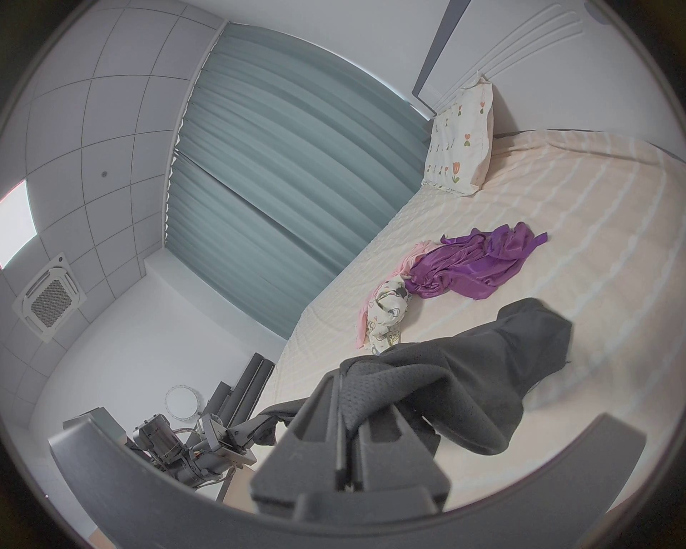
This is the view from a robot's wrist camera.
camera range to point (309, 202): 1.653 metres
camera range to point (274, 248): 2.015 metres
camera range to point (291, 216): 1.765 metres
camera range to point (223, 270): 2.392 metres
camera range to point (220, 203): 1.817 metres
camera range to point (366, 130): 1.241 metres
